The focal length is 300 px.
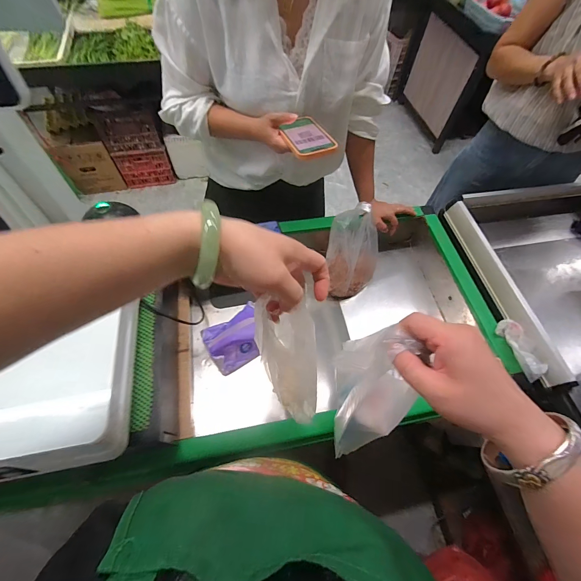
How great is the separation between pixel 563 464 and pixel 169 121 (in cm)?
82.0

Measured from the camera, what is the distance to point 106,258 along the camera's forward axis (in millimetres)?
205

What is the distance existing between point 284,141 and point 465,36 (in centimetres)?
225.5

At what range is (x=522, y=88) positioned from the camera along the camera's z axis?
0.825 metres

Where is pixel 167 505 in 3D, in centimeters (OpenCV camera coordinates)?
(-9.3, 16.3, 22.7)

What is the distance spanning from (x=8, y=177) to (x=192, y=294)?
0.386m

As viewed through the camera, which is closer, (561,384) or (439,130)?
(561,384)

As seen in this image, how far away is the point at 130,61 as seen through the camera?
4.703ft

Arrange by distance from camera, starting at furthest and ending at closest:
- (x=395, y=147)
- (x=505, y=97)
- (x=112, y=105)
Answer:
1. (x=395, y=147)
2. (x=112, y=105)
3. (x=505, y=97)

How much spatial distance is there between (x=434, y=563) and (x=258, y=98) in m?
1.407

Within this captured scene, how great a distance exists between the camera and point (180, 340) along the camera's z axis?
64.6cm

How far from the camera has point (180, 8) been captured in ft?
1.681

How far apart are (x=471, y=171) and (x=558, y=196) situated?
0.276 meters

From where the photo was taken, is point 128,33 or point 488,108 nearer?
point 488,108

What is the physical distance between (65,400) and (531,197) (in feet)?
4.090

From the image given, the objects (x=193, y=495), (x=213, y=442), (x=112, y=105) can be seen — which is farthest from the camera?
(x=112, y=105)

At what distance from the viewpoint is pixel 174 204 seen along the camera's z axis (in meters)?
2.164

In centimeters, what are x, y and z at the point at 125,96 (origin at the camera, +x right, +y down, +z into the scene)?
(-87.8, -103.5, 159.3)

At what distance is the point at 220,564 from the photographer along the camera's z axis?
190 millimetres

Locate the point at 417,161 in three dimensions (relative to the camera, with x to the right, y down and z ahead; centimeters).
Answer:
(100.0, -101.5, 234.8)

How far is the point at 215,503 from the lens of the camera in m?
0.232

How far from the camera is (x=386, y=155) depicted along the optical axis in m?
2.207

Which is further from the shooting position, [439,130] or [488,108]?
[439,130]
